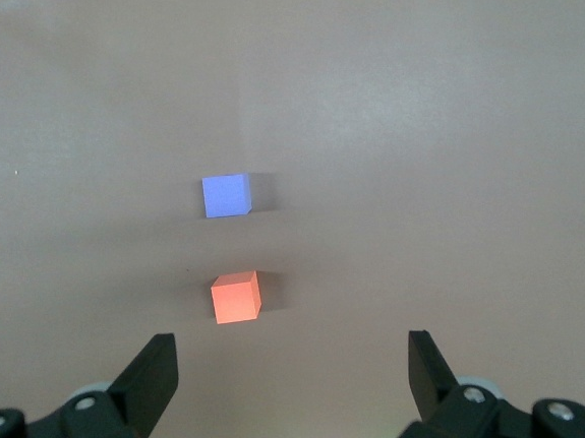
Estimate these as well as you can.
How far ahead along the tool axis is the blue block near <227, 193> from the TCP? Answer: 16.5in
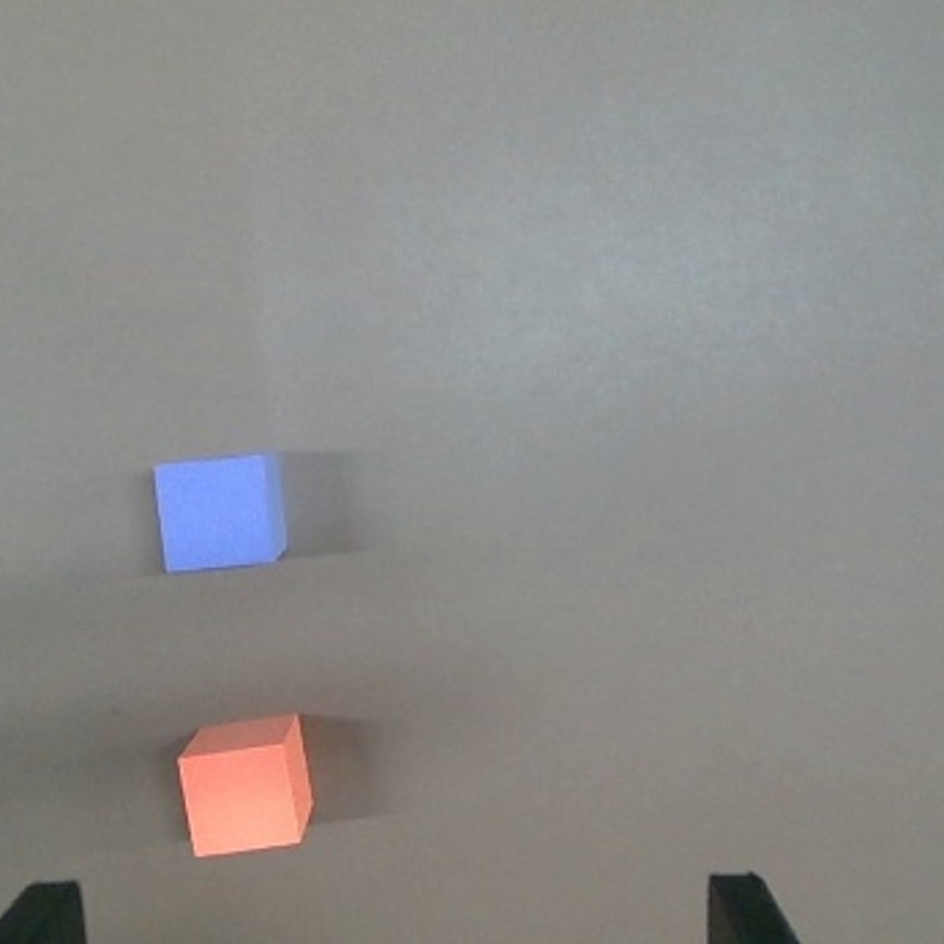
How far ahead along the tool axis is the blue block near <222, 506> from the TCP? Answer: 16.5in
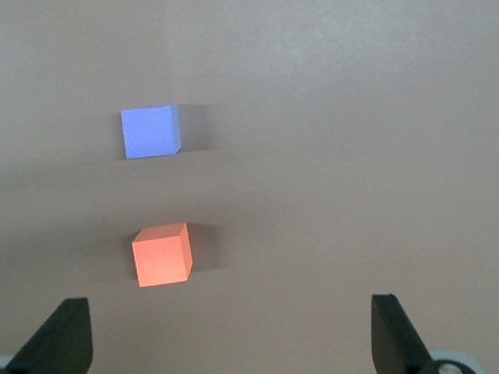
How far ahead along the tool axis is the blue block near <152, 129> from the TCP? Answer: 16.5in
